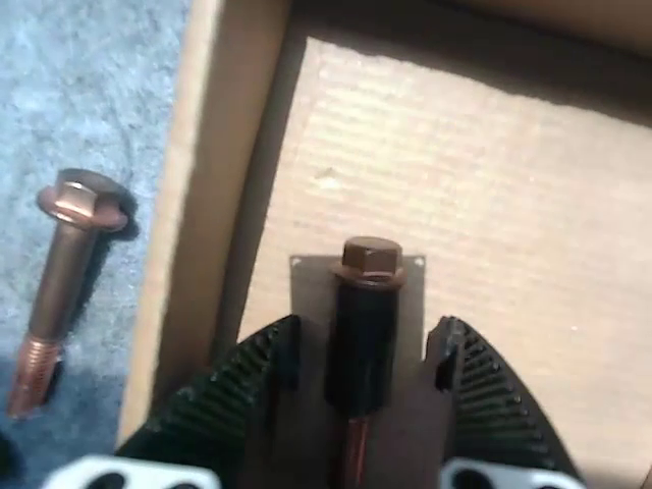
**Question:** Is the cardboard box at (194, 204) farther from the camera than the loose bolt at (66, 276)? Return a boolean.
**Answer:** false

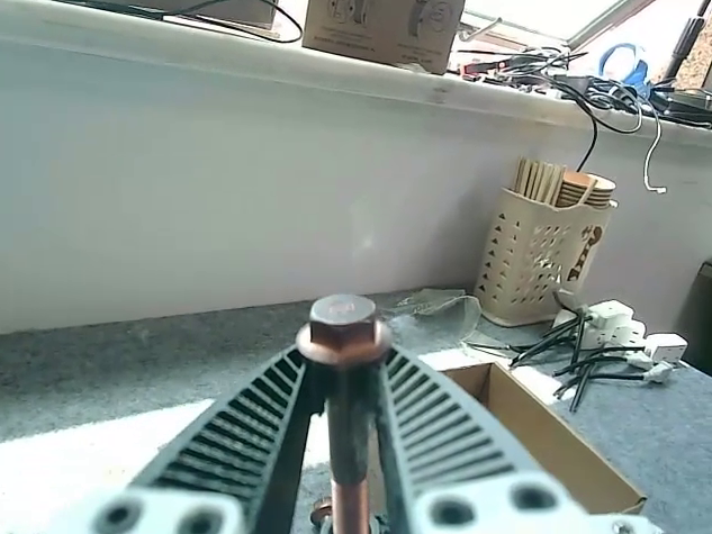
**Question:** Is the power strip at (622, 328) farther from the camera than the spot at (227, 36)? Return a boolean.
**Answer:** true

